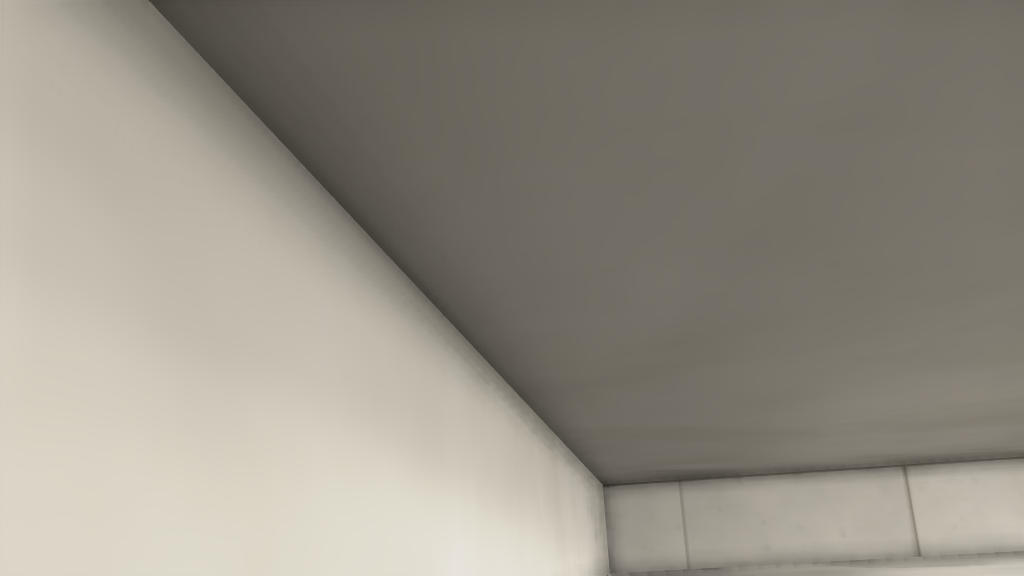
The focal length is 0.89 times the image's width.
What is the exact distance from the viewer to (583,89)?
0.274 metres

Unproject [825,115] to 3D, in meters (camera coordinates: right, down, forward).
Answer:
(0.104, -0.057, 0.301)

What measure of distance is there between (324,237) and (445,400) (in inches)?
7.82

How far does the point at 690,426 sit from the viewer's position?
1122 mm

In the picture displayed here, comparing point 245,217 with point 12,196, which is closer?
point 12,196

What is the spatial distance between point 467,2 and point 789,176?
173mm

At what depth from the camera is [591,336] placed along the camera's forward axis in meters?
0.603

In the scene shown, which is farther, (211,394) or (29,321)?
(211,394)

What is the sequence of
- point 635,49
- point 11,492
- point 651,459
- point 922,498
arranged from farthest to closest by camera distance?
point 922,498, point 651,459, point 635,49, point 11,492

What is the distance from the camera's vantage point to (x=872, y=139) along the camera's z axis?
322 millimetres

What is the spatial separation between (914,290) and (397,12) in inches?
16.08

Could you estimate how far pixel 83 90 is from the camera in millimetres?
189

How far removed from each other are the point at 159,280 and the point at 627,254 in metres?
0.262

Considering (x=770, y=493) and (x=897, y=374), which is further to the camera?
(x=770, y=493)

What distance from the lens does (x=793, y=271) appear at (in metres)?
0.480

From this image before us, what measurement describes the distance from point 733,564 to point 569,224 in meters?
1.854

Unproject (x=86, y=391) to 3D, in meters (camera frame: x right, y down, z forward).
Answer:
(-0.084, 0.020, 0.180)

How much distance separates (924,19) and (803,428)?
3.417 ft

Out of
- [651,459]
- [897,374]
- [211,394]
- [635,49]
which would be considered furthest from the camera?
[651,459]

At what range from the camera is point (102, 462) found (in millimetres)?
183

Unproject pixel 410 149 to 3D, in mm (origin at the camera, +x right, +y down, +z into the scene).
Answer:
(-34, -47, 308)

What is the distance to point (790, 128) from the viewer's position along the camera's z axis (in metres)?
0.309

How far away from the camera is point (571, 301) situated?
1.683ft
